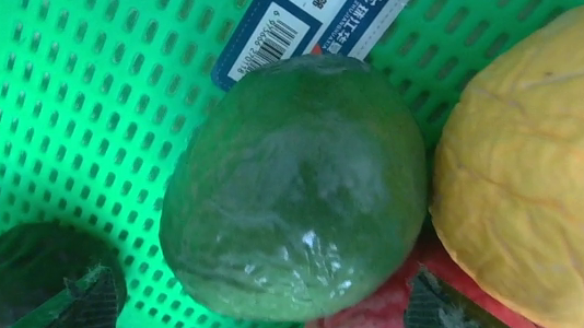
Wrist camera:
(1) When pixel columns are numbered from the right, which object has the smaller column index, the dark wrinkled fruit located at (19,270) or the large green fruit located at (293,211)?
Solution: the large green fruit
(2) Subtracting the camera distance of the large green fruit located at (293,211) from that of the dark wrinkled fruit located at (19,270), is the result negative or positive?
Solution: positive
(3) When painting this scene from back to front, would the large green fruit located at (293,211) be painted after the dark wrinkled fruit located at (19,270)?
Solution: yes
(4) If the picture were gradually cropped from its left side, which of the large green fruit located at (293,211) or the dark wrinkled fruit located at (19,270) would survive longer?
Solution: the large green fruit
